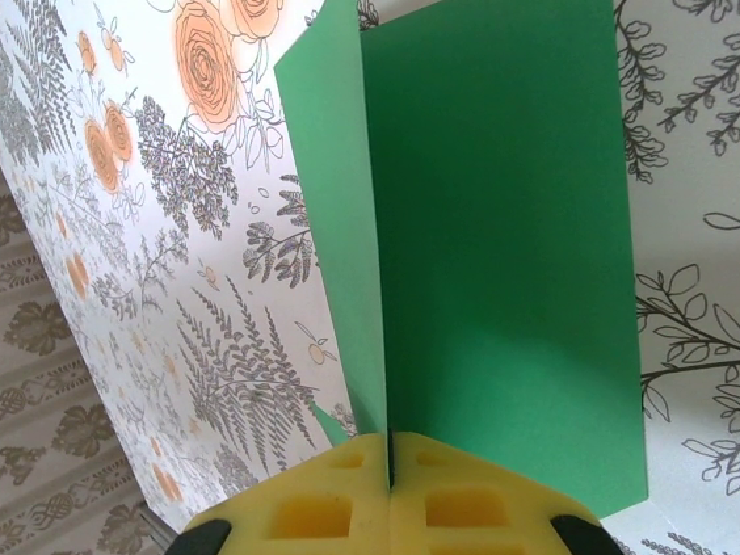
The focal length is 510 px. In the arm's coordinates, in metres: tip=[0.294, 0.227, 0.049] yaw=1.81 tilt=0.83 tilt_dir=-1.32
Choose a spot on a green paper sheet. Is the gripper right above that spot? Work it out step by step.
Green paper sheet: pixel (491, 84)
Going straight down, the gripper lands at: (491, 381)
Error right in the image ≈ -0.008 m
Error up in the image ≈ 0.061 m
Image right, in the arm's axes = (cos(yaw), sin(yaw)) = (cos(1.81), sin(1.81)) = (-0.237, 0.972)
Image up, in the arm's axes = (-sin(yaw), cos(yaw)) = (-0.972, -0.237)
Move = error right × image right + error up × image up = -0.008 × (-0.237, 0.972) + 0.061 × (-0.972, -0.237) = (-0.057, -0.022) m
New position = tip + move = (0.294, 0.227) + (-0.057, -0.022) = (0.237, 0.205) m
Distance to move = √((-0.057)² + (-0.022)²) = 0.061 m
Lined up (within 0.02 m)? 0.061 ≥ 0.02, so no
